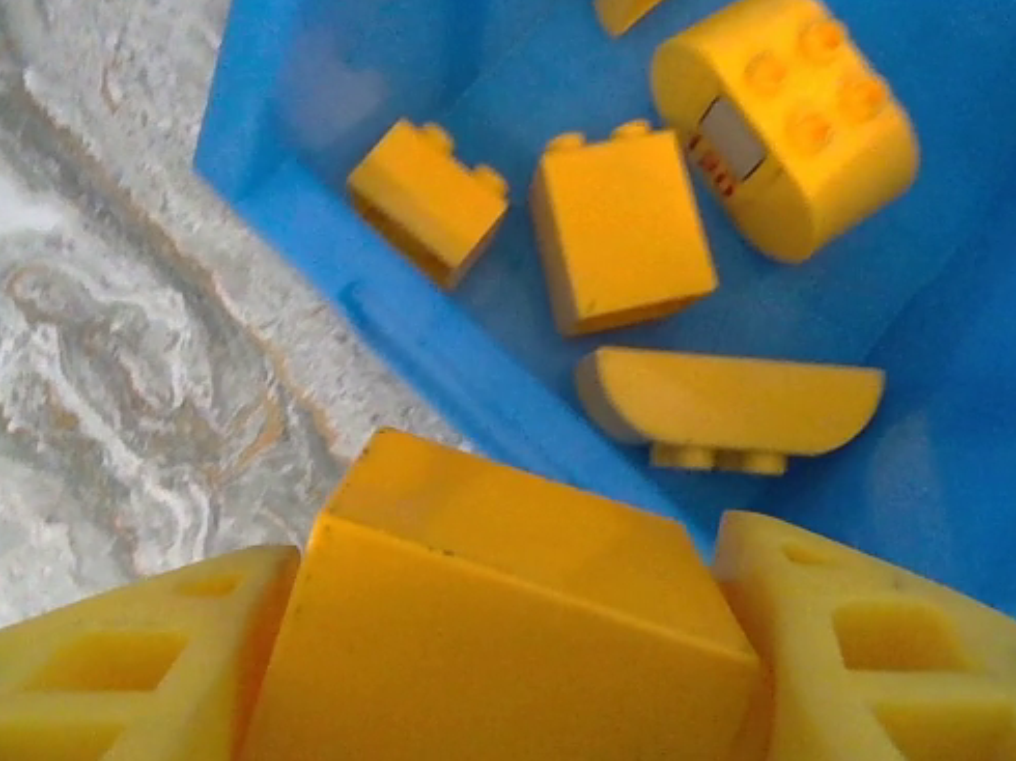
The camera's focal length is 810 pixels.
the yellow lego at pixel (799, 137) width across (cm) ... 5
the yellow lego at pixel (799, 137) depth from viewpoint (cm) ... 18
